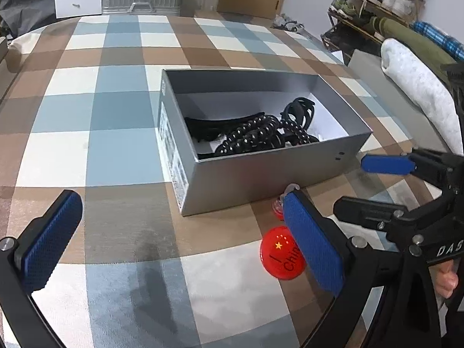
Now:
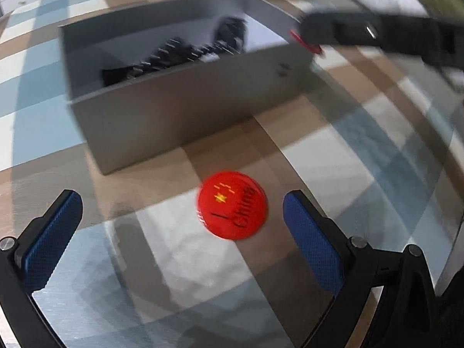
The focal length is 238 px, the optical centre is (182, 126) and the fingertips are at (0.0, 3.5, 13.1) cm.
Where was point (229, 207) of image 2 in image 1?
[283, 254]
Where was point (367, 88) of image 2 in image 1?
[395, 177]
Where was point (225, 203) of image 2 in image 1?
[281, 250]
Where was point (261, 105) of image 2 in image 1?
[313, 179]
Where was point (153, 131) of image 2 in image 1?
[233, 190]
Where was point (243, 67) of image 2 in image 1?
[312, 152]
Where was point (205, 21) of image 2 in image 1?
[279, 93]
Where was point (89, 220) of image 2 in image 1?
[166, 253]
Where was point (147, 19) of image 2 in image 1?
[234, 83]
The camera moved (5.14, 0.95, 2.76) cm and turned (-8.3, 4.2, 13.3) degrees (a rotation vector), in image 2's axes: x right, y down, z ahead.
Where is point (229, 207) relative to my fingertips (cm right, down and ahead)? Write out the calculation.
Match in image 1: (283, 254)
Lens distortion: too large to triangulate
Depth ≈ 12.9 cm
Right of the camera ≈ 2.7 cm
Down from the camera ≈ 4.7 cm
From the fingertips = (right, down, depth) - fingertips = (2.7, 4.7, 12.9) - (0.0, 3.5, 13.1) = (2.7, 1.2, -0.2) cm
Would closing now pinch that exact spot? maybe
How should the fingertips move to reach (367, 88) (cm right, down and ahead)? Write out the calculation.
Match in image 1: (395, 177)
Lens distortion: too large to triangulate
Depth ≈ 21.9 cm
Right of the camera ≈ 22.3 cm
Down from the camera ≈ -4.5 cm
From the fingertips = (right, down, depth) - fingertips = (22.3, -4.5, 21.9) - (0.0, 3.5, 13.1) = (22.3, -8.0, 8.8) cm
Would closing now pinch that exact spot? no
